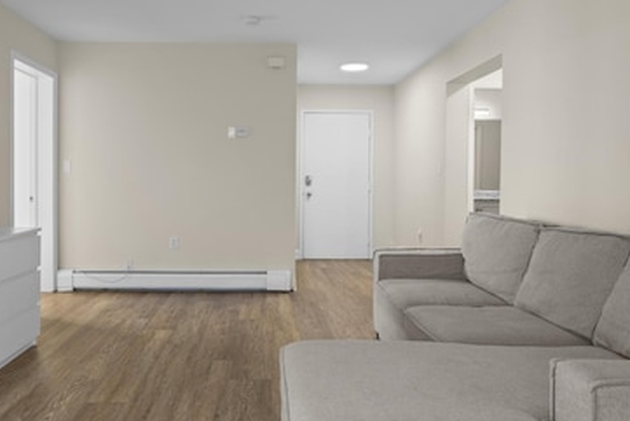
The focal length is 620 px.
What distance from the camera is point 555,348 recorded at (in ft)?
7.58

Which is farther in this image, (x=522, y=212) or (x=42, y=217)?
(x=42, y=217)

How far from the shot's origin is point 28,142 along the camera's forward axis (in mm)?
5546

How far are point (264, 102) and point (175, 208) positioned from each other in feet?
4.37

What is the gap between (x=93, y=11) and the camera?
183 inches

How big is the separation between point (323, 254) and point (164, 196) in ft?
10.4

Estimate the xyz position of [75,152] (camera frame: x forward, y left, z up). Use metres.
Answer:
(5.75, 2.28, 0.55)

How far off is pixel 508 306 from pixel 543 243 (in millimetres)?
360

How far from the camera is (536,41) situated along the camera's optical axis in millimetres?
4024

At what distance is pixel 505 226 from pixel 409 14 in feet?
6.46

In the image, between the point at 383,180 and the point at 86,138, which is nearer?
the point at 86,138

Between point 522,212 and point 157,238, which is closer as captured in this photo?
point 522,212

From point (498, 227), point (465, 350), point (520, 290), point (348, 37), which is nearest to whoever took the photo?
point (465, 350)

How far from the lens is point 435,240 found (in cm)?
651

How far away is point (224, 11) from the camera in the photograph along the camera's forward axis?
4656 mm

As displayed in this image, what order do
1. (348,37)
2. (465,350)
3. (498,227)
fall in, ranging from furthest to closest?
1. (348,37)
2. (498,227)
3. (465,350)

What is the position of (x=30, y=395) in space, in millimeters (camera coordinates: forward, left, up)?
(3020, 1415, -918)

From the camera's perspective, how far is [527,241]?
3.39 m

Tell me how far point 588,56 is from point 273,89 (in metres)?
3.11

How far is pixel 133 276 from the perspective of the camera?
5.83m

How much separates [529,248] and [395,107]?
5.27m

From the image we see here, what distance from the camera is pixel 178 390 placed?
315cm

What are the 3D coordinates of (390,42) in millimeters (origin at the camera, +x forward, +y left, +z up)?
(5747, -693, 1564)
